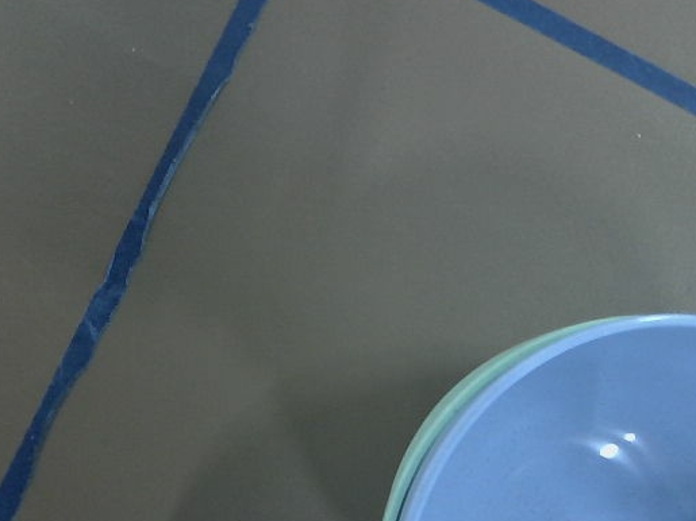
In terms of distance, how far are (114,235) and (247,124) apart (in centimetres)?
6.5

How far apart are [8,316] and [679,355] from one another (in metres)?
0.229

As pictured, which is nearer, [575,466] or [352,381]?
[575,466]

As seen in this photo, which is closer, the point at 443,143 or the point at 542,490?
the point at 542,490

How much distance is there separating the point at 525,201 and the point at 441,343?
2.52 inches

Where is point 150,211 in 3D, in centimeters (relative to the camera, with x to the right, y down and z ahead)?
(-7.4, -1.8, 23.6)

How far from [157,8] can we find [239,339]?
128mm

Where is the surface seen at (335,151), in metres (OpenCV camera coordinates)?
(-0.005, -0.041, 0.241)

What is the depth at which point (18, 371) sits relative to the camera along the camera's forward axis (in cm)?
23.2

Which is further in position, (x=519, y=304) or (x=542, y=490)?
(x=519, y=304)

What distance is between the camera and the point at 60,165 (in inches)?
9.25

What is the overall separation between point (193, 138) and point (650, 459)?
0.197 meters

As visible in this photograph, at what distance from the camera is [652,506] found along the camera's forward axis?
8.14 inches

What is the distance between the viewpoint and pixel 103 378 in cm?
23.4

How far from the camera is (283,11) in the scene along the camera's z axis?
0.241 meters

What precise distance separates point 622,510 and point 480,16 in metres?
0.187

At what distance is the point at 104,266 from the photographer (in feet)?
0.771

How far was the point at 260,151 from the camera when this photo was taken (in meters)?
0.239

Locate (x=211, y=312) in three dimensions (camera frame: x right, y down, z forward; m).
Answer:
(-0.052, 0.020, 0.237)

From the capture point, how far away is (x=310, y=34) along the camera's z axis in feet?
0.792

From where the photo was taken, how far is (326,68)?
241 mm
